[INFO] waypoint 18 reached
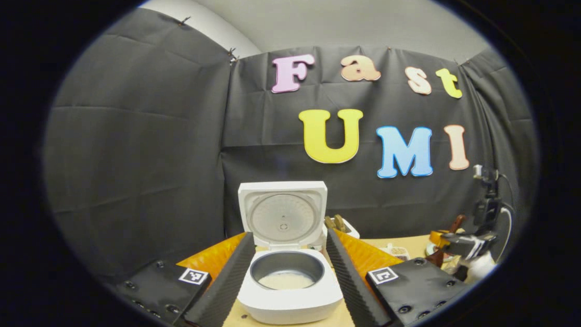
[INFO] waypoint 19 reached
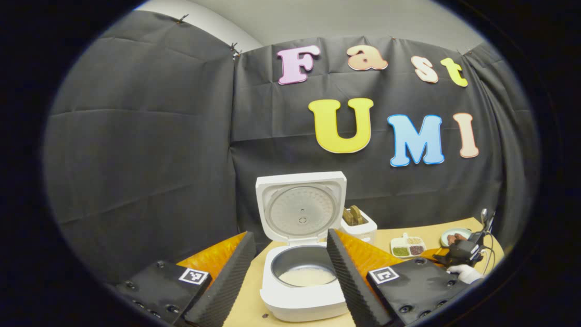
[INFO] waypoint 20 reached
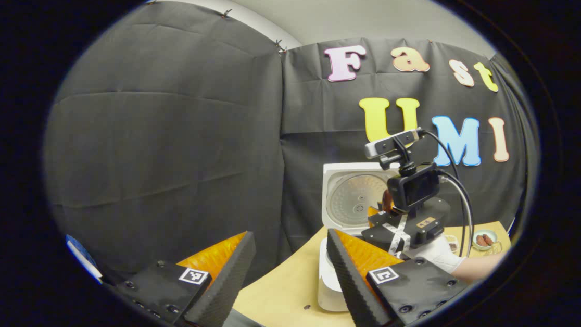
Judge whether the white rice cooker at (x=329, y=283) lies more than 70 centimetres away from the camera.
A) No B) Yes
A) No
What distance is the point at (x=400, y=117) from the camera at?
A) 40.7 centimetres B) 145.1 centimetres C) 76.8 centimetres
C) 76.8 centimetres
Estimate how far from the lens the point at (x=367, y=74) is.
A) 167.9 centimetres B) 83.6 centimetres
B) 83.6 centimetres
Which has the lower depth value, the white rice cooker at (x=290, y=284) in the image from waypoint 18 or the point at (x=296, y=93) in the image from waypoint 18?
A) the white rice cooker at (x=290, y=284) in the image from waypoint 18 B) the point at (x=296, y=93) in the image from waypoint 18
A) the white rice cooker at (x=290, y=284) in the image from waypoint 18
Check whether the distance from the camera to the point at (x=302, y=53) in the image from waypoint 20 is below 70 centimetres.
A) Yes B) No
B) No
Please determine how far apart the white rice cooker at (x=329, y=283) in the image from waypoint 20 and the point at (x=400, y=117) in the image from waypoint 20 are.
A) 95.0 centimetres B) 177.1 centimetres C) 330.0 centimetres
A) 95.0 centimetres
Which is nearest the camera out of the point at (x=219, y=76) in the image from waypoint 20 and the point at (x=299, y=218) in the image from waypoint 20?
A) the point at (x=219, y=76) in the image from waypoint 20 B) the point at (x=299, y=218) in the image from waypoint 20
A) the point at (x=219, y=76) in the image from waypoint 20
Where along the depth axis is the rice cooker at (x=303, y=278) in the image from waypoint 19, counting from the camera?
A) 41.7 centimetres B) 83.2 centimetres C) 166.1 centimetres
A) 41.7 centimetres
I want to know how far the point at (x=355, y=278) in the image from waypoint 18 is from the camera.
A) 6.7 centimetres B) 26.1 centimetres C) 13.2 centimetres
A) 6.7 centimetres
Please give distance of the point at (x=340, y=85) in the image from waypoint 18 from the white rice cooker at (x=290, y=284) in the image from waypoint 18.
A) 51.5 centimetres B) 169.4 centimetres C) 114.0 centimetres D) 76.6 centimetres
C) 114.0 centimetres
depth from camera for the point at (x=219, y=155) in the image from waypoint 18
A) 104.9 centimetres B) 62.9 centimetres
A) 104.9 centimetres
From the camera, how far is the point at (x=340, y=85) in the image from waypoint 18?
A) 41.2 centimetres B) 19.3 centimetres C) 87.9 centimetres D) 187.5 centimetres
C) 87.9 centimetres
